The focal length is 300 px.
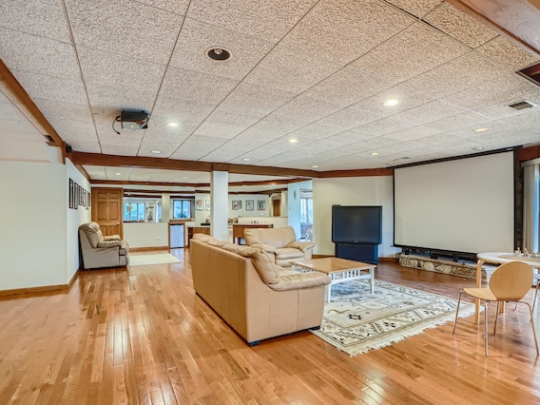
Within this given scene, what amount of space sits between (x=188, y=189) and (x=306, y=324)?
32.2ft

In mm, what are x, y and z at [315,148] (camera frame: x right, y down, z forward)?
(801, -954, 5275)

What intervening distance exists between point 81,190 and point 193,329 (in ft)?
17.4

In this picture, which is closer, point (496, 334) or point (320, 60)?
point (320, 60)

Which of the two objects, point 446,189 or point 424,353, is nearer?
point 424,353

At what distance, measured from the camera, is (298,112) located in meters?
3.31

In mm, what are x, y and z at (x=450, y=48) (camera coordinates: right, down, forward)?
(1202, -1025, 1988)

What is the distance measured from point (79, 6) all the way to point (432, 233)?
22.6ft

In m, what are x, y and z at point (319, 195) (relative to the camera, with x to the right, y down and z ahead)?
(1.41, -0.20, 8.40)

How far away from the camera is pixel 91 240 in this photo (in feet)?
21.2

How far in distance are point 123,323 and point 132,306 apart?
2.17ft

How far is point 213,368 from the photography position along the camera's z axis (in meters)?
2.44

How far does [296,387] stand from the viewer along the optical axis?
7.10 ft

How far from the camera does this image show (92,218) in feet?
31.1

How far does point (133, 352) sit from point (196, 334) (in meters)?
0.62

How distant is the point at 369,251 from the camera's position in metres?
6.98

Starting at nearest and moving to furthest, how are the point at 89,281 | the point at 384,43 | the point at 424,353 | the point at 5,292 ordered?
the point at 384,43 < the point at 424,353 < the point at 5,292 < the point at 89,281

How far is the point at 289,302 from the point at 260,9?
8.29ft

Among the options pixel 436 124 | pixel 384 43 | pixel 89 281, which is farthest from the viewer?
pixel 89 281

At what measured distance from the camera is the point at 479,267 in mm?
3359

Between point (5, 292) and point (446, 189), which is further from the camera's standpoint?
point (446, 189)

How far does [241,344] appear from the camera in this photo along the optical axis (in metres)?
2.88

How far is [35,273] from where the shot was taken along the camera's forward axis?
467cm
